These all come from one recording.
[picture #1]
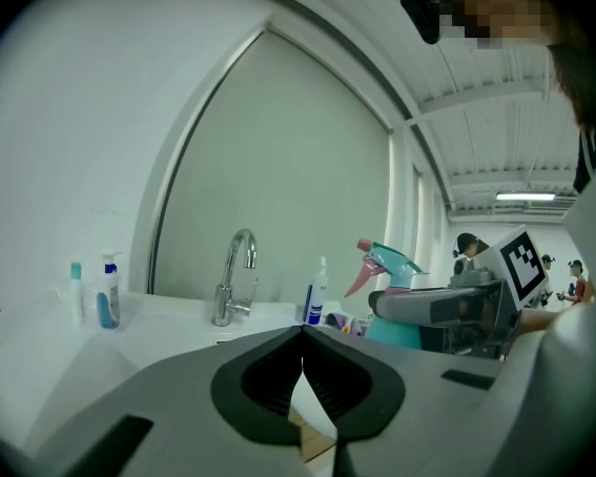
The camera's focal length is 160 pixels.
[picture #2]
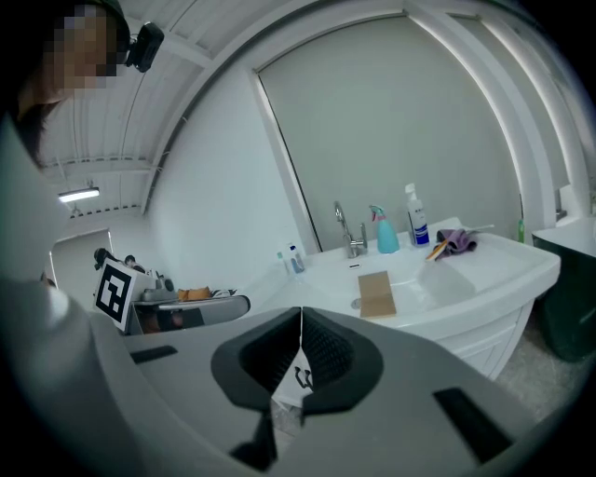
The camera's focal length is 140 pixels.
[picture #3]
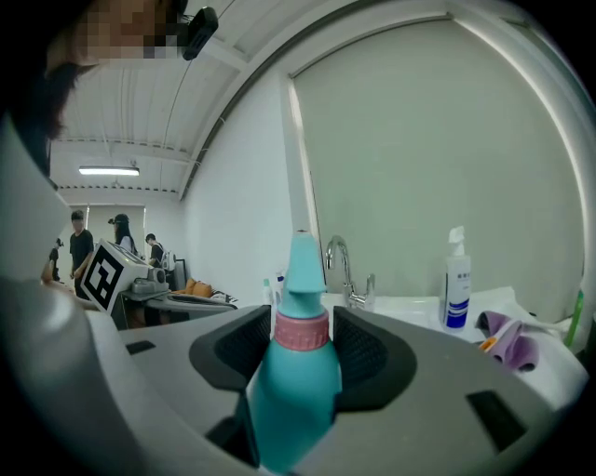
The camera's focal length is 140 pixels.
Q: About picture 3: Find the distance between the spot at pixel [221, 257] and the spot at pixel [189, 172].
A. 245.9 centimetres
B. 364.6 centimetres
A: A.
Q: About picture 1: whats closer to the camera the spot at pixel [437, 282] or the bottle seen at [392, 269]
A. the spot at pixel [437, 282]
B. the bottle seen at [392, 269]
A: B.
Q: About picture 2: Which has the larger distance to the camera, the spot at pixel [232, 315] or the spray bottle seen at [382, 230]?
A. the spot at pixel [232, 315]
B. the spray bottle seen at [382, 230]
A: B.
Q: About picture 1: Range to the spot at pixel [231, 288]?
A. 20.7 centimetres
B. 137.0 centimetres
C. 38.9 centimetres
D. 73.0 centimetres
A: C.
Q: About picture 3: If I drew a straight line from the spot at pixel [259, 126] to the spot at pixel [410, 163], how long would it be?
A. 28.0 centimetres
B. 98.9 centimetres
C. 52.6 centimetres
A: B.
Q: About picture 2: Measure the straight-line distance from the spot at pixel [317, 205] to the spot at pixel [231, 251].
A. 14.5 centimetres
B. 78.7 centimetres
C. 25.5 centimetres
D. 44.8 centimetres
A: B.
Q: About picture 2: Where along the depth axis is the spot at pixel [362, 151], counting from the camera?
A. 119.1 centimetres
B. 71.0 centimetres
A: B.
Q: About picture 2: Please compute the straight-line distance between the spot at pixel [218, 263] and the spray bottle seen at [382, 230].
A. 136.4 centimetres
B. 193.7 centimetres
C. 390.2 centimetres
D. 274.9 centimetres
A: A.
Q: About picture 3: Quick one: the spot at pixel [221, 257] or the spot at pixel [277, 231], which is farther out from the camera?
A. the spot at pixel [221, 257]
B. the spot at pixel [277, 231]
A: A.
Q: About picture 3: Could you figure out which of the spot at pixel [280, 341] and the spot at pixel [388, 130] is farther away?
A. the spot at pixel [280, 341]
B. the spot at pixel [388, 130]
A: B.
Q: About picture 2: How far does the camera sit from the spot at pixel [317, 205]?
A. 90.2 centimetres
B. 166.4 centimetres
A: A.
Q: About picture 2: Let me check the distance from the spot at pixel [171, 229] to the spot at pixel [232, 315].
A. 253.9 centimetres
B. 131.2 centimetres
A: A.
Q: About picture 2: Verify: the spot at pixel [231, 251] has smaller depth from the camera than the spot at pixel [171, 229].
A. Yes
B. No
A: A.
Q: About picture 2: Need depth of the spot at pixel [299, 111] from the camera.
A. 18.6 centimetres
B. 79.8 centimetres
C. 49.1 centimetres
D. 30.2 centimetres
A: B.
